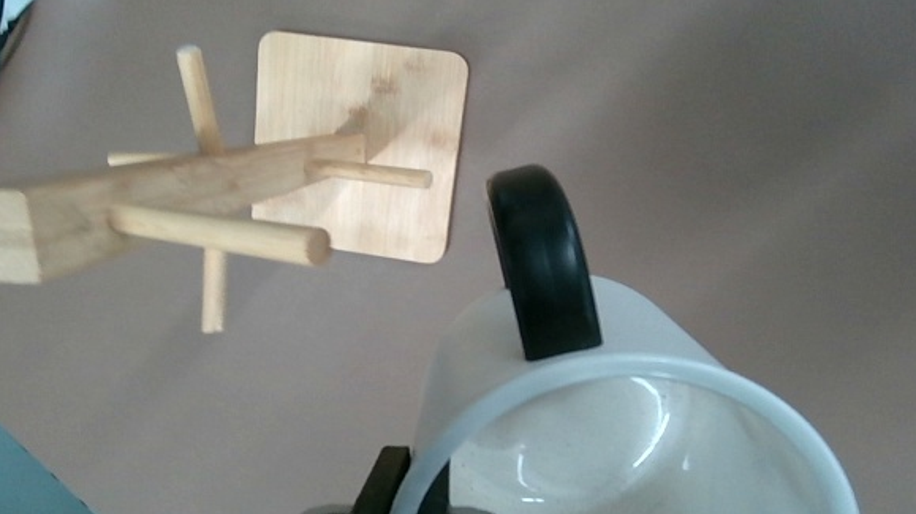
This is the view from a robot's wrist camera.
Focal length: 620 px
What's the physical length of the black handle at column 543, row 263 in metres? Round it. Just the number.
Answer:
0.04
Tell which is farther away: the cup at column 620, row 438 or the black handle at column 543, row 263.
Answer:
cup
Determine whether the black handle at column 543, row 263 is wider than 0.03 m.
Answer:
no
